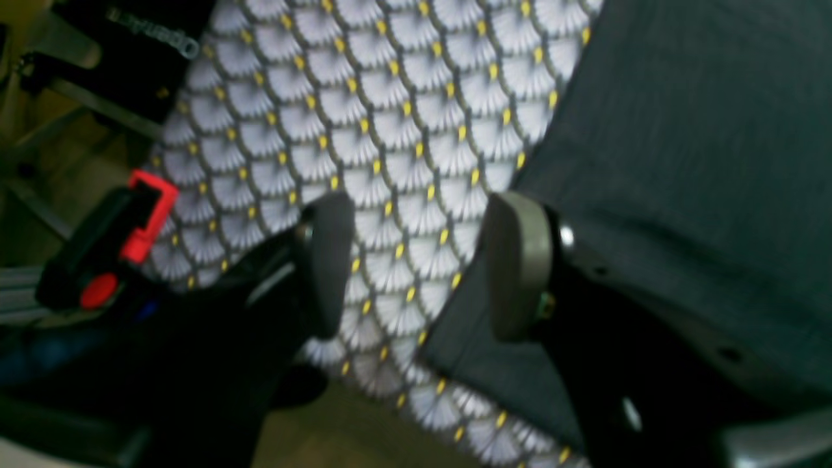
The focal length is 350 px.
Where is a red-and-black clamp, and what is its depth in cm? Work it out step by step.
Pixel: (105, 251)
Edges: (53, 309), (165, 181)
Apparent size = sqrt((165 - 53)^2 + (309 - 181)^2) = 170 px
Physical size ≈ 10.3 cm
Depth = focal length * physical size / apparent size = 350 * 10.3 / 170 = 21.2 cm
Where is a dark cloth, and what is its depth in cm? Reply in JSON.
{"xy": [680, 164], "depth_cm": 19.9}
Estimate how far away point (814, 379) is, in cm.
18.7
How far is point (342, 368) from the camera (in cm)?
22.0
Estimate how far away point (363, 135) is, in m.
0.22
